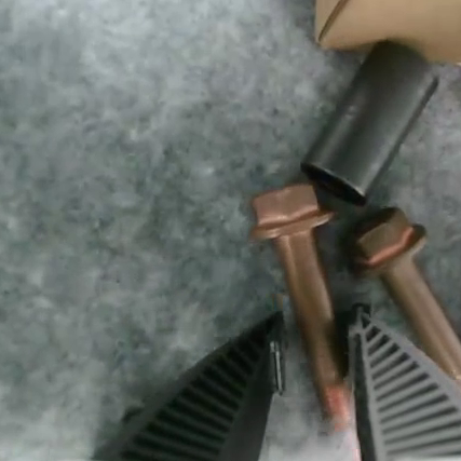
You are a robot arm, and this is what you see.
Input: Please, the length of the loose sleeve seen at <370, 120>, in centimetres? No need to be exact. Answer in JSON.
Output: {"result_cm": 4}
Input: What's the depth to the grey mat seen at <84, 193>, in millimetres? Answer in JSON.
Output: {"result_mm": 107}
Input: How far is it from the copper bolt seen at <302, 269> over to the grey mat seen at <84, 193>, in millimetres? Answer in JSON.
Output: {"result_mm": 51}
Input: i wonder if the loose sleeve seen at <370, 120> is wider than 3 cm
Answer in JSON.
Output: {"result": false}
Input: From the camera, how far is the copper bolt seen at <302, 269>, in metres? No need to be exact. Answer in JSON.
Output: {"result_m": 0.11}
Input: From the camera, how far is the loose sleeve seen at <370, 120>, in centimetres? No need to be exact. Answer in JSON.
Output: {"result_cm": 11}
